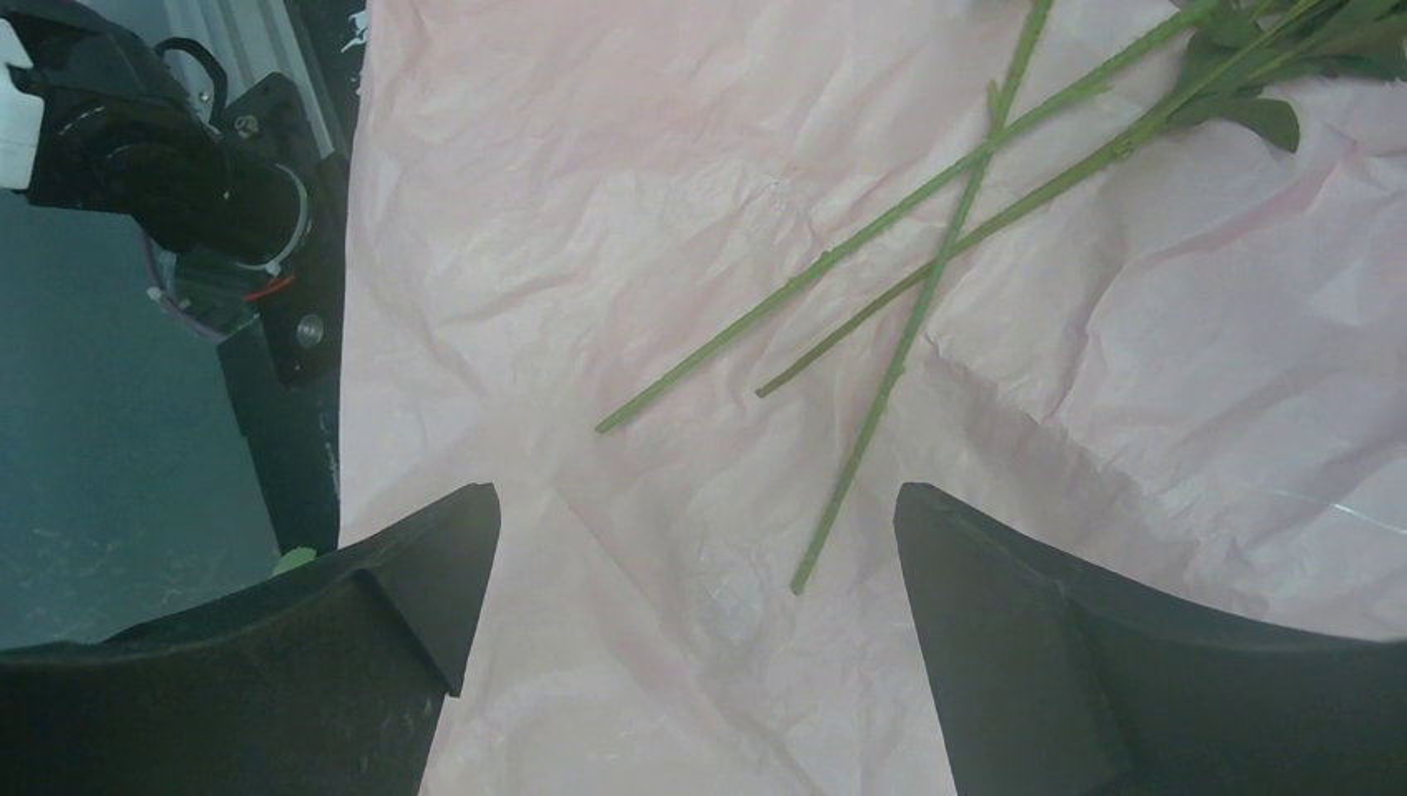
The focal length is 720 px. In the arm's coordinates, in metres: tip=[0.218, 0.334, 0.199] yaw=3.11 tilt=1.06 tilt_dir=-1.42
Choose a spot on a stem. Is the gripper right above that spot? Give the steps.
Stem: at (1087, 87)
Where the gripper would land: (824, 508)
Gap right in the image ≈ 0.117 m
Gap up in the image ≈ 0.169 m
Image right, in the arm's axes = (cos(yaw), sin(yaw)) = (cos(3.11), sin(3.11)) = (-1.000, 0.032)
Image up, in the arm's axes = (-sin(yaw), cos(yaw)) = (-0.032, -1.000)
Move = gap right × image right + gap up × image up = 0.117 × (-1.000, 0.032) + 0.169 × (-0.032, -1.000) = (-0.122, -0.165) m
New position = tip + move = (0.218, 0.334) + (-0.122, -0.165) = (0.096, 0.169) m
Length of the move = √((-0.122)² + (-0.165)²) = 0.205 m
Lined up (within 0.02 m)? 0.205 ≥ 0.02, so no
